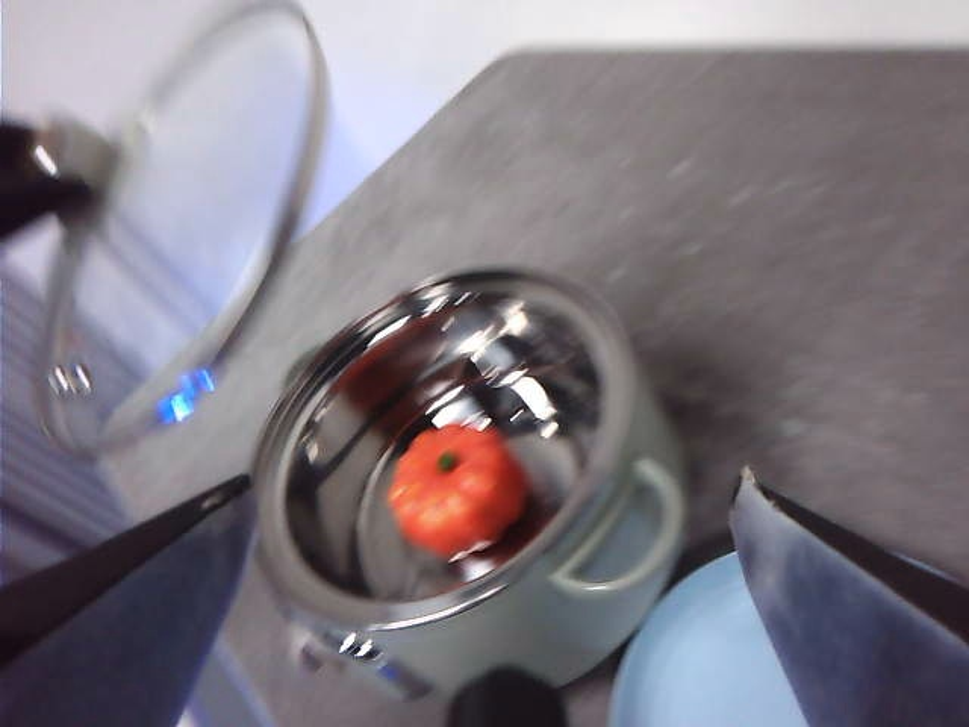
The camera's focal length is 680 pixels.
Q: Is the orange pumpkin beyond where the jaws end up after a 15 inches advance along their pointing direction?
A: no
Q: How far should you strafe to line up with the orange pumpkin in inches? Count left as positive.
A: +0.9
